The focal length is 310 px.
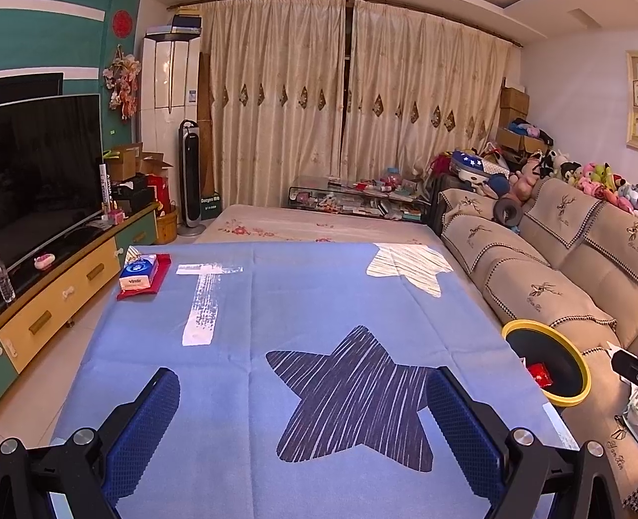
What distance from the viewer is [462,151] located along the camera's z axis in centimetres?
268.8

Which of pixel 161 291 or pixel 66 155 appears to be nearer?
pixel 161 291

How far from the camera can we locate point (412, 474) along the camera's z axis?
0.683 ft

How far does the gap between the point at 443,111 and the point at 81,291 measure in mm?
3213

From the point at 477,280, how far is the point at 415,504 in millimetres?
1668

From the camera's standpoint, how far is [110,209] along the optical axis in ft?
5.501

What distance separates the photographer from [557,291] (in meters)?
1.082

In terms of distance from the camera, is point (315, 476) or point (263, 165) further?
point (263, 165)

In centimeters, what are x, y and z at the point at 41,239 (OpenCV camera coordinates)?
(-156.8, -16.7, 119.8)

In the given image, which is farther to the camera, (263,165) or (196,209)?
(263,165)

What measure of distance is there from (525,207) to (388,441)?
2.435 m

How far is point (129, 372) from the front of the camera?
27.0 cm

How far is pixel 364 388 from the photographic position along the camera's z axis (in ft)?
0.979

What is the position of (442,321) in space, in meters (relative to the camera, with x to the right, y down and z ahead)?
(0.184, 0.088, 0.420)

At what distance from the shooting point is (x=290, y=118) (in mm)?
2665

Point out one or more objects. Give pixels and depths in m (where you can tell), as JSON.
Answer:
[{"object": "tissue pack", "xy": [138, 271], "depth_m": 0.401}, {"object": "red wrapper", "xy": [541, 375], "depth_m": 0.486}, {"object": "water bottle", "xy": [3, 277]}]

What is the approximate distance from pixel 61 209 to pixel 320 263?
179.1cm

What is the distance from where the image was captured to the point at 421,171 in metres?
2.820
